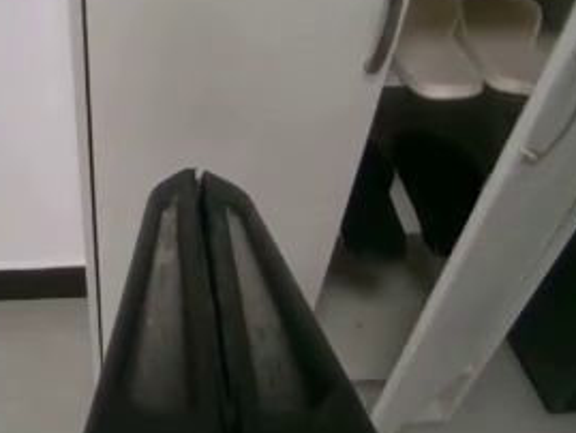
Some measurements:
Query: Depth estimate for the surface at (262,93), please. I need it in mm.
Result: About 549mm.
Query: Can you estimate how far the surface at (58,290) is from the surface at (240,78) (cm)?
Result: About 62.5cm.
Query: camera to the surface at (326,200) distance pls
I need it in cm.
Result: About 65.7cm.
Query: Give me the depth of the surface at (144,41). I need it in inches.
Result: About 19.1in.
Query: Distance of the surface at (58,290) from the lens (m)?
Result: About 1.029m.
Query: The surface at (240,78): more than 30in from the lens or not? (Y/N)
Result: N.
